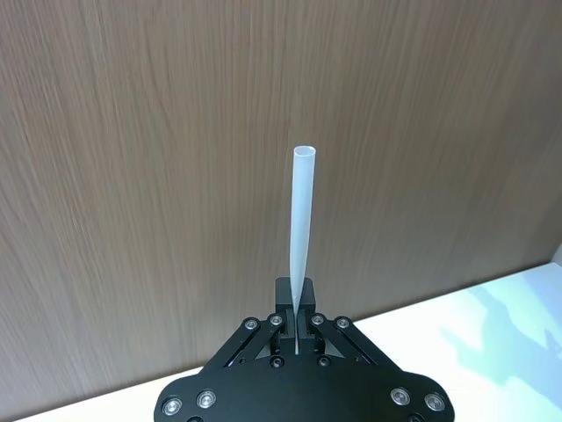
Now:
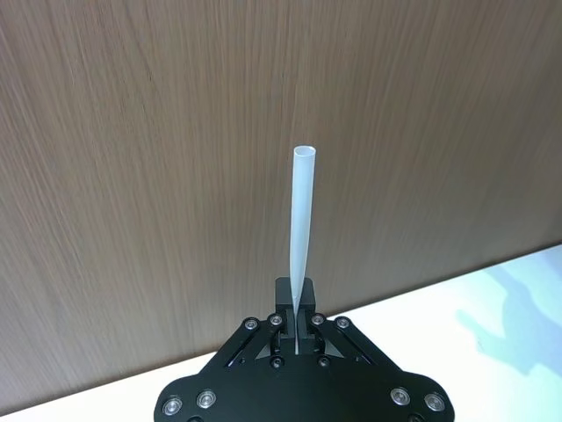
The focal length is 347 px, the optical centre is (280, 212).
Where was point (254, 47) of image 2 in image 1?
[255, 100]
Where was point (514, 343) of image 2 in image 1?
[492, 357]
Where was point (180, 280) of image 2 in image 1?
[187, 295]
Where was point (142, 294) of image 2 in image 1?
[153, 308]
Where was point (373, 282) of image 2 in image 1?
[362, 299]
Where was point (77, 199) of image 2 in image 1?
[103, 224]
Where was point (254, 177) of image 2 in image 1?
[253, 205]
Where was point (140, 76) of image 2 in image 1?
[161, 125]
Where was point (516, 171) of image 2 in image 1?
[491, 199]
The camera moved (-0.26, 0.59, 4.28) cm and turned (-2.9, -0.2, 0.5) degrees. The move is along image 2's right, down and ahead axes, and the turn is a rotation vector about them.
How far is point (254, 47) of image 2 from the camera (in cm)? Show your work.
In image 1: (255, 100)
Lens distortion: small
Without the rotation = (255, 100) rotated by (2.9, 0.2, -0.5) degrees = (255, 81)
Disparity in y = 81 - 47 = 34 px
Pixels from centre = 81 - 212 = -131 px
Depth = (focal length * move down - pixels from centre * move ahead) / disparity = (347 * 0.59 - (-131) * 4.28) / 34 = (204.73 - (-560.68)) / 34 = 765.41 / 34 = 22.5 cm
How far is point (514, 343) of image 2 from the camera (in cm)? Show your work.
In image 1: (492, 357)
Lens distortion: small
Without the rotation = (492, 357) rotated by (2.9, 0.2, -0.5) degrees = (491, 335)
Disparity in x = 491 - 514 = -23 px
Pixels from centre = 491 - 280 = 211 px
Depth = (focal length * move right - pixels from centre * move ahead) / disparity = (347 * (-0.26) - 211 * 4.28) / (-23) = (-90.22 - 903.08) / (-23) = -993.3 / (-23) = 43.2 cm
